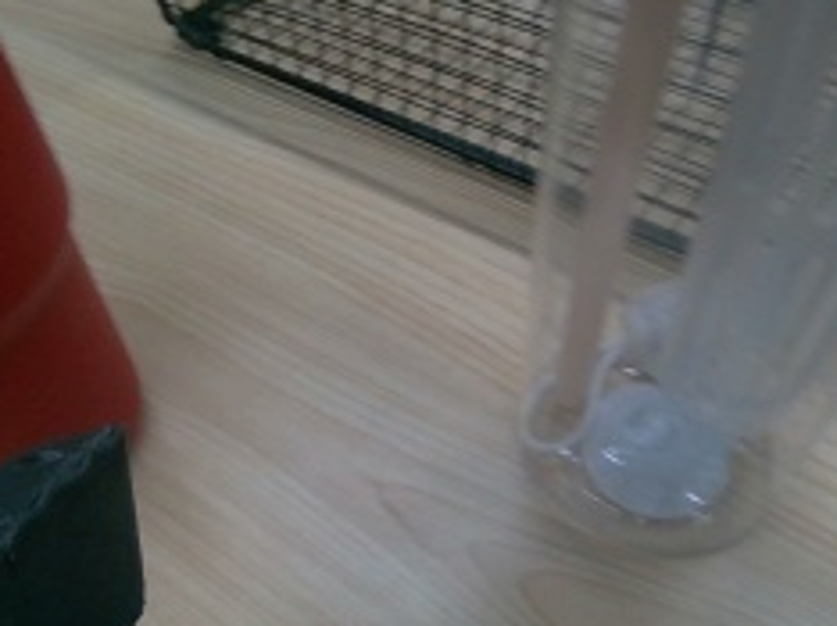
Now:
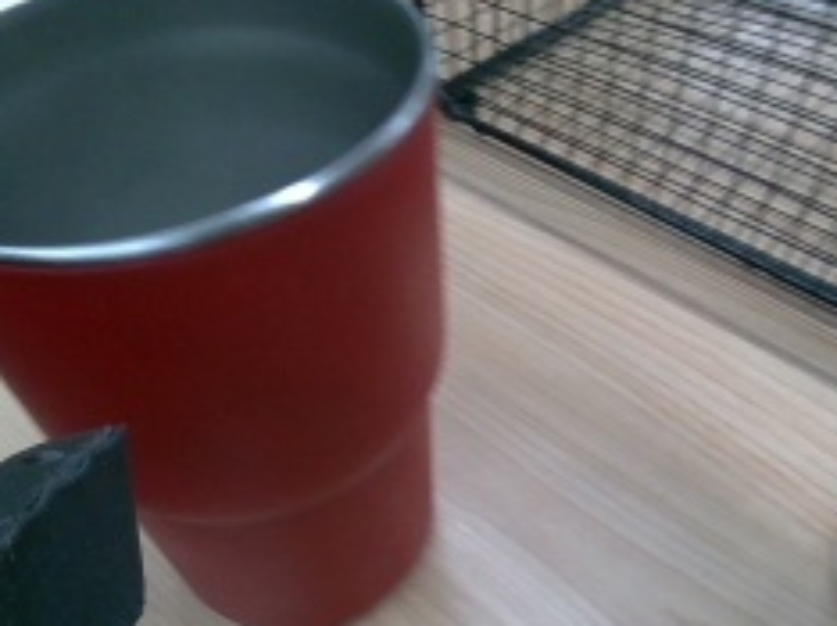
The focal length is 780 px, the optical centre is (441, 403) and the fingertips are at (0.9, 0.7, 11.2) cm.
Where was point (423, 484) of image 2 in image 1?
[123, 374]
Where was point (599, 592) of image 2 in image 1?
[302, 467]
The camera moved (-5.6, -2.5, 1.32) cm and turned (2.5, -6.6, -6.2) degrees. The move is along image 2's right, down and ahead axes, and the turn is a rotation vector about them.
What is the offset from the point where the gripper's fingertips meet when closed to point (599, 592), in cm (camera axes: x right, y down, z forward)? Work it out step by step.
Same point in image 1: (302, 467)
Lens distortion: small
Without the rotation = (302, 467) rotated by (-2.5, 6.6, 6.2) degrees = (385, 490)
Parallax in x = 385 − 599 = -214 px
Pixels from centre = 385 − 441 = -56 px
Depth = (focal length × move right − pixels from centre × move ahead) ÷ parallax = (780 × (-5.6) − (-56) × 1.32) ÷ (-214) = (-4368 − (-73.92)) ÷ (-214) = -4294.08 ÷ (-214) = 20.1 cm
Right of the camera = (x − centre x) × depth ÷ focal length = (599 − 441) × 20.1 ÷ 780 = 4.1 cm
Down from the camera = (y − centre y) × depth ÷ focal length = (592 − 403) × 20.1 ÷ 780 = 4.9 cm
Offset = (right, down, depth) − fingertips = (4.1, 4.9, 20.1) − (0.9, 0.7, 11.2) = (3.2, 4.2, 8.9) cm
Is that point where the fingertips would close? no
